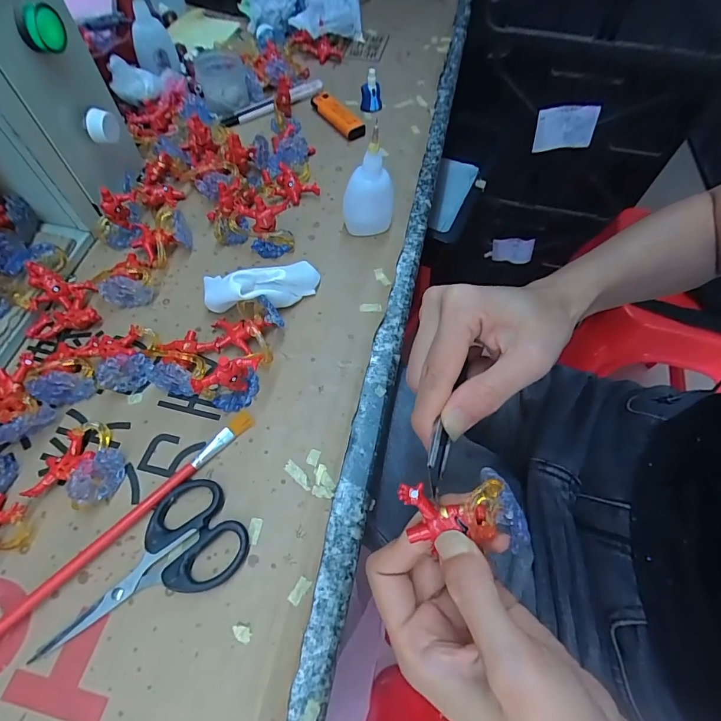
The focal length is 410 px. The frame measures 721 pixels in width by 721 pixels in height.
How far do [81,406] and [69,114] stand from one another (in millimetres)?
239

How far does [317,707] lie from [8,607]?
0.625 feet

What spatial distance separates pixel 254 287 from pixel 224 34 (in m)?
0.517

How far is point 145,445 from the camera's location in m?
0.296

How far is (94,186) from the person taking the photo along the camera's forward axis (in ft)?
1.217

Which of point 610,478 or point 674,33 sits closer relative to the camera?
point 610,478

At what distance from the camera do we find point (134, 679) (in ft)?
0.759

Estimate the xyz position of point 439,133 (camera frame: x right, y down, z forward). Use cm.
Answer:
(9.2, -26.6, 48.6)

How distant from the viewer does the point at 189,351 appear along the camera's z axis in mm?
317

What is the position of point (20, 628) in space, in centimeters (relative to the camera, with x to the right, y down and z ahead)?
(-19.9, 15.7, 24.2)

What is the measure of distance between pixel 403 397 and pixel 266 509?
0.163m

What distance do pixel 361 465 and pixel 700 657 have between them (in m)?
0.243

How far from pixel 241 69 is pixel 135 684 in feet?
1.908

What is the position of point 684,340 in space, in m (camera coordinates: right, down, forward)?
(0.529, -0.033, 0.677)

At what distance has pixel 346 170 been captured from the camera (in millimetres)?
445

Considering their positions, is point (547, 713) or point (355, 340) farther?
point (355, 340)

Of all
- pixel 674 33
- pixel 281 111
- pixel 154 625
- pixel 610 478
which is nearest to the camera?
pixel 154 625

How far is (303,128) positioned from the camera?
473 mm

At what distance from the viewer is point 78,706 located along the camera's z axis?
22.5 cm

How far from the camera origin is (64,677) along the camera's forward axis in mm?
231

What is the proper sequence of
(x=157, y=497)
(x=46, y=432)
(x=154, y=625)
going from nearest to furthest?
1. (x=154, y=625)
2. (x=157, y=497)
3. (x=46, y=432)

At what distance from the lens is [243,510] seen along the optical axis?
0.275 metres
